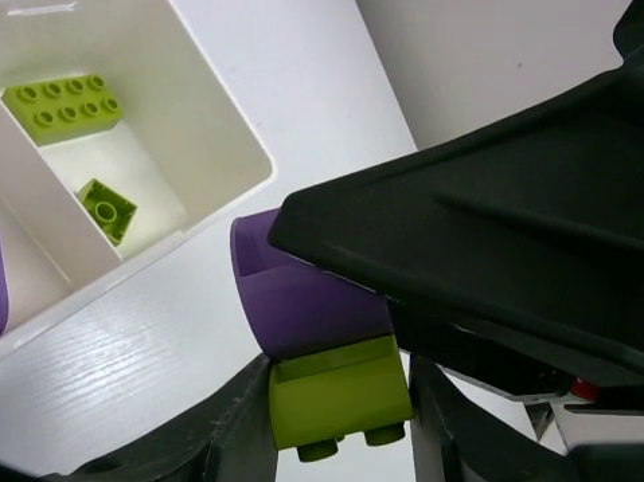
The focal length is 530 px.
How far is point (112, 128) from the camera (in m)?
0.368
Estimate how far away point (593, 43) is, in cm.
62.2
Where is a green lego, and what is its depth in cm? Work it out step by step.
Position in the image: (75, 106)
Opposite edges: (55, 81), (69, 138)
Apparent size = √((69 − 55)² + (138 − 81)²) = 59 px
Physical size ≈ 3.5 cm
Depth = focal length × physical size / apparent size = 530 × 3.5 / 59 = 31.4 cm
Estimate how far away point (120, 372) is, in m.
0.332
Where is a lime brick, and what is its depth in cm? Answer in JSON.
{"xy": [112, 210], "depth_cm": 33.5}
